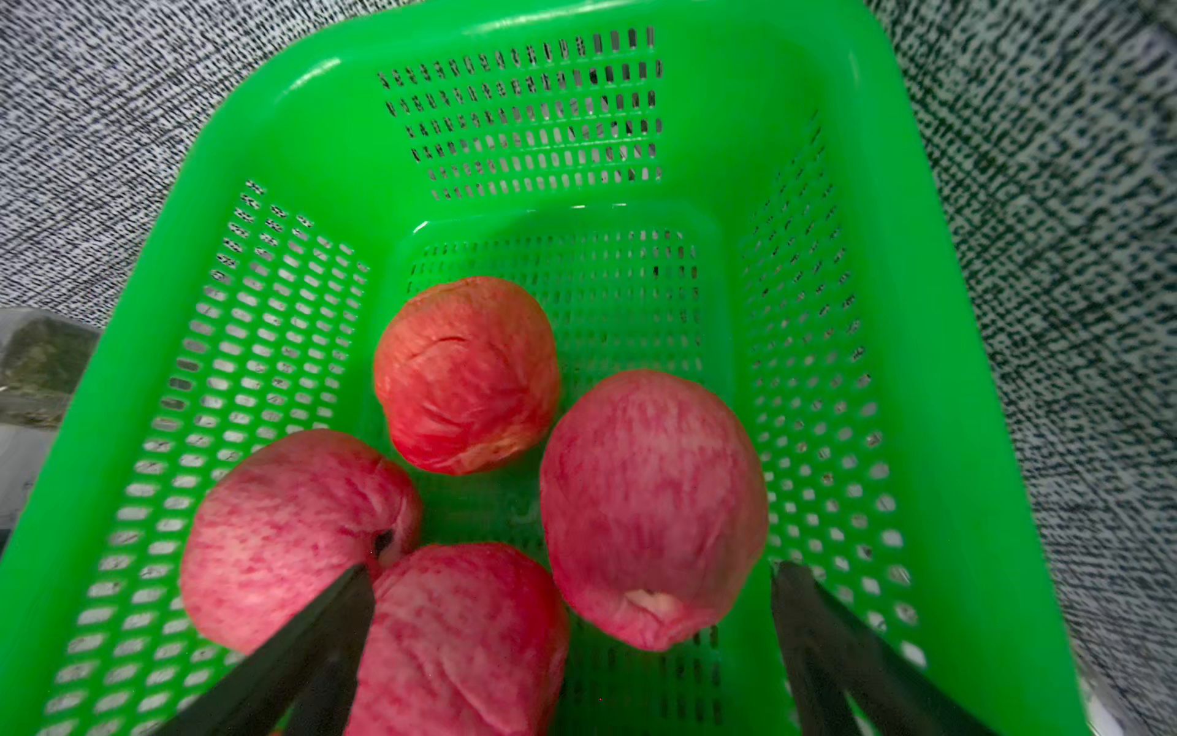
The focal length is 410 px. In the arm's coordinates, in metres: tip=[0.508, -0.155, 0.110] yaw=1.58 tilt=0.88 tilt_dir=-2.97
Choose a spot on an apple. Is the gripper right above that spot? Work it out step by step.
Apple: at (649, 504)
Where the gripper would land: (591, 583)
Offset right in the picture ≈ 0.017 m
Offset up in the picture ≈ 0.019 m
Picture right, in the arm's axes = (cos(yaw), sin(yaw)) = (cos(1.58), sin(1.58)) = (-0.009, 1.000)
Picture up, in the arm's axes = (-sin(yaw), cos(yaw)) = (-1.000, -0.009)
Move = offset right * picture right + offset up * picture up = 0.017 * (-0.009, 1.000) + 0.019 * (-1.000, -0.009) = (-0.019, 0.017) m
Target = tip + move = (0.508, -0.155) + (-0.019, 0.017) = (0.489, -0.138) m
Length of the move = sqrt((-0.019)^2 + 0.017^2) = 0.025 m
Lined up (within 0.02 m)? 0.025 >= 0.02, so no
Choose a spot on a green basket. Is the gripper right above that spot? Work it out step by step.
Green basket: at (509, 114)
Where the gripper would land: (591, 583)
Offset right in the picture ≈ -0.039 m
Offset up in the picture ≈ 0.187 m
Picture right, in the arm's axes = (cos(yaw), sin(yaw)) = (cos(1.58), sin(1.58)) = (-0.009, 1.000)
Picture up, in the arm's axes = (-sin(yaw), cos(yaw)) = (-1.000, -0.009)
Move = offset right * picture right + offset up * picture up = -0.039 * (-0.009, 1.000) + 0.187 * (-1.000, -0.009) = (-0.187, -0.041) m
Target = tip + move = (0.508, -0.155) + (-0.187, -0.041) = (0.321, -0.196) m
Length of the move = sqrt((-0.187)^2 + (-0.041)^2) = 0.191 m
Lined up (within 0.02 m)? 0.191 >= 0.02, so no
